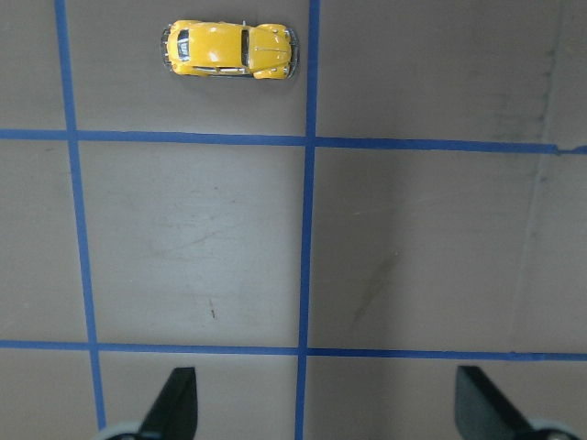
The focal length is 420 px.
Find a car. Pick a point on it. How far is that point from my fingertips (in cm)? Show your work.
Where the fingertips would meet: pixel (328, 373), depth ≈ 16.0 cm
Car: pixel (196, 48), depth ≈ 37.4 cm
Forward = object depth - fingertip depth = 37.4 - 16.0 = 21.4 cm
Right of the fingertips ≈ -10.1 cm
Down from the fingertips ≈ -21.0 cm
Total distance = √(forward² + right² + down²) = √(21.4² + (-10.1)² + (-21.0)²) = 31.6 cm
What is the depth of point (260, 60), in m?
0.39
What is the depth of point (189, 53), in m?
0.38
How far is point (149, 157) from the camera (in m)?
0.44
